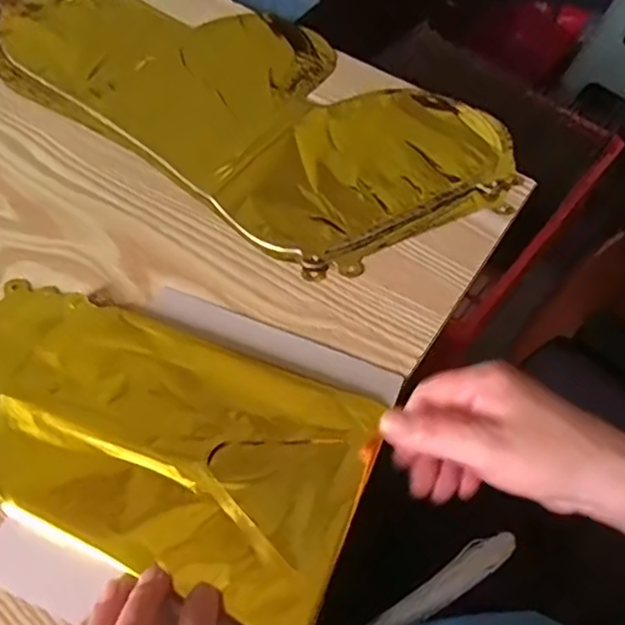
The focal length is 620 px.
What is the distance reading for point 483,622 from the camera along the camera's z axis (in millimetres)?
422

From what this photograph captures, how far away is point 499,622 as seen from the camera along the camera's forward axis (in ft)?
1.381

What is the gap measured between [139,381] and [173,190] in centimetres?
15.7

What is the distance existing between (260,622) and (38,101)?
419 mm

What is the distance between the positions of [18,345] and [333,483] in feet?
0.668

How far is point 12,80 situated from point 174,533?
0.393 meters

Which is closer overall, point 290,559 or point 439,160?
point 290,559

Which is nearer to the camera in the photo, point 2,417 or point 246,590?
point 246,590

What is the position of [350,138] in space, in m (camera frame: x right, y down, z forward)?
(0.029, -0.133, 0.482)

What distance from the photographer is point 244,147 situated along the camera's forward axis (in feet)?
1.526

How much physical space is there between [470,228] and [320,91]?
173mm

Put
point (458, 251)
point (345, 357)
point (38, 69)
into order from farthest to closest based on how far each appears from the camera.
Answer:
point (38, 69) > point (458, 251) > point (345, 357)

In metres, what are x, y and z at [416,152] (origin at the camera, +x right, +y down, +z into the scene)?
(0.078, -0.121, 0.475)

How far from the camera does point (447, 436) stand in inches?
12.15

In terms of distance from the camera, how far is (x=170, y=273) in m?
0.407

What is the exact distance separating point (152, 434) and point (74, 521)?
58 millimetres

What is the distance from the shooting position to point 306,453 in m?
0.334

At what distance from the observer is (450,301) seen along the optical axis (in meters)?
0.411

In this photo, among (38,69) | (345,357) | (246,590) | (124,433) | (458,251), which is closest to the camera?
(246,590)

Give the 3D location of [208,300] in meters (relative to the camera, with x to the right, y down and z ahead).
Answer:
(-0.067, -0.008, 0.396)

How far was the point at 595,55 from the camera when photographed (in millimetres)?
1691

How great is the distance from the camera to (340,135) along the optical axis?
484mm

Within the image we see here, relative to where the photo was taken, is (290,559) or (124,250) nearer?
(290,559)
